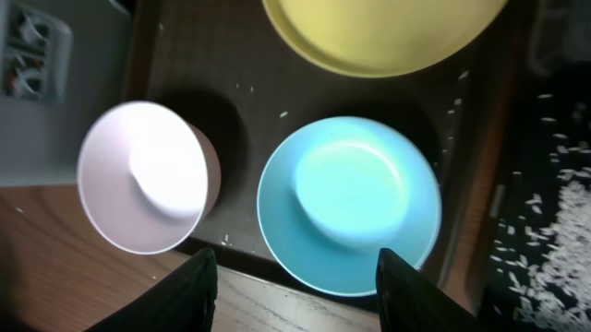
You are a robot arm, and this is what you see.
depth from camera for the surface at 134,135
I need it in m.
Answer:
It's about 0.260 m away.
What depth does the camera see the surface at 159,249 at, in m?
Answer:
Its depth is about 0.234 m.
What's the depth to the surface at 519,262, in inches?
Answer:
Looks like 8.6 in.
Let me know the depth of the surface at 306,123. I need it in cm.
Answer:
Roughly 24.9 cm from the viewpoint.
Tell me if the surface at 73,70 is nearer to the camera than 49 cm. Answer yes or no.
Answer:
Yes
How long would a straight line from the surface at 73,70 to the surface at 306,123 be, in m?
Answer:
It comes to 0.196 m.
